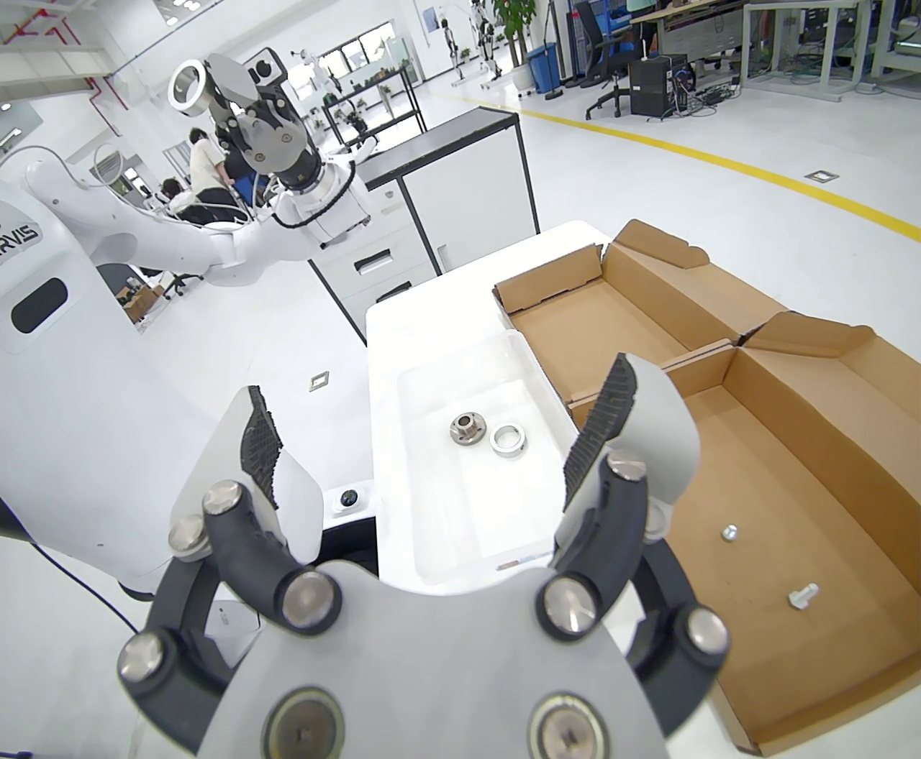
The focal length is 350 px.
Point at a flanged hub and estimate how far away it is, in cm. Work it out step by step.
Location: (467, 428)
Endpoints: (450, 432), (485, 425)
Apparent size = √((485 - 450)² + (432 - 425)²) = 36 px
Actual size ≈ 5.4 cm
Distance = focal length × actual size / apparent size = 350 × 5.4 / 36 = 52.5 cm
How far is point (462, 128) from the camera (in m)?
1.026
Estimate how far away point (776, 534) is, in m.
0.308
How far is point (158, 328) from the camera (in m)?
3.947
